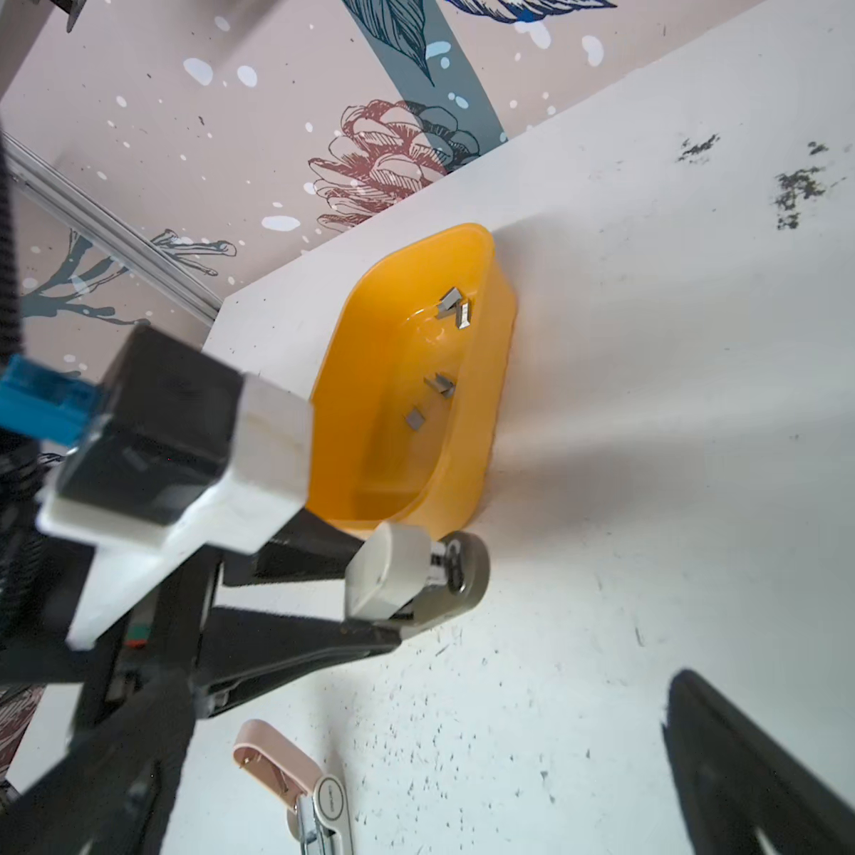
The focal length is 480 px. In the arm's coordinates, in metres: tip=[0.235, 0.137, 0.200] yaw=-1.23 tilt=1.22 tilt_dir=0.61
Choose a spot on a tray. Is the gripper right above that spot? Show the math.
Tray: at (474, 415)
Spot straight below the gripper: (677, 760)
Error right in the image ~ -0.059 m
Error up in the image ~ 0.182 m
Image right, in the arm's axes = (cos(yaw), sin(yaw)) = (cos(-1.23), sin(-1.23)) = (0.334, -0.942)
Image up, in the arm's axes = (-sin(yaw), cos(yaw)) = (0.942, 0.334)
Move = error right * image right + error up * image up = -0.059 * (0.334, -0.942) + 0.182 * (0.942, 0.334) = (0.152, 0.116) m
New position = tip + move = (0.235, 0.137) + (0.152, 0.116) = (0.387, 0.253) m
Distance to move = sqrt(0.152**2 + 0.116**2) = 0.191 m
Lined up (within 0.02 m)? 0.191 >= 0.02, so no
